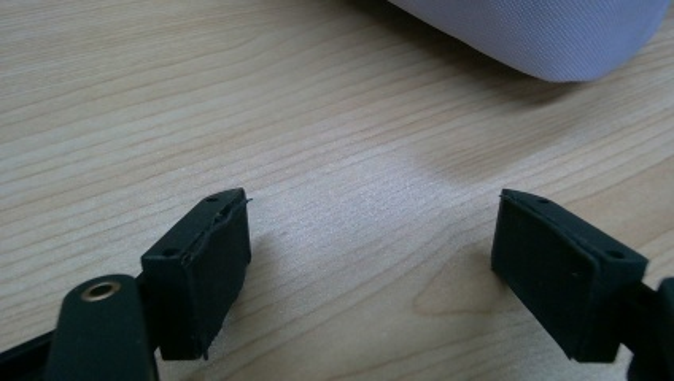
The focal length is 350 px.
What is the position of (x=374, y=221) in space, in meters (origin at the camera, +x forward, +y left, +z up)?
(0.110, -0.012, -0.010)

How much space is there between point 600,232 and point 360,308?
60mm

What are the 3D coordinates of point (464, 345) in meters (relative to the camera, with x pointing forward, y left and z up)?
(0.092, -0.034, -0.041)

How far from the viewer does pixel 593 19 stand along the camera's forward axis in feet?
0.338

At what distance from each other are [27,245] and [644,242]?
0.191 metres

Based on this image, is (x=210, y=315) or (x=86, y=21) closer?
(x=210, y=315)

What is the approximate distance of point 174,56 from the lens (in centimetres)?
14.7

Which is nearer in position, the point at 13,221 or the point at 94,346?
the point at 94,346

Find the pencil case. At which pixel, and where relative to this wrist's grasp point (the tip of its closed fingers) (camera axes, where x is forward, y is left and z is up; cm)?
(541, 35), offset (-0.9, -5.3, 5.5)

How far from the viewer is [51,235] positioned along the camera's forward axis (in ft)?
0.352

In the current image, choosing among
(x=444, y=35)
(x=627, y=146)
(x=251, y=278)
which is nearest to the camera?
(x=251, y=278)

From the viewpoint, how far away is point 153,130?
127 millimetres

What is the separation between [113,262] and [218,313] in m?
0.053

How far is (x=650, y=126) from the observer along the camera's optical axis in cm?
12.9

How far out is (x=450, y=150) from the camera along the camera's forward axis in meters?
0.124

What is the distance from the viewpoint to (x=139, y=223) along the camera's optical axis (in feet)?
0.359

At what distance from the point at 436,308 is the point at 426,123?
0.222 ft

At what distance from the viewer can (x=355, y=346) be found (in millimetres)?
92
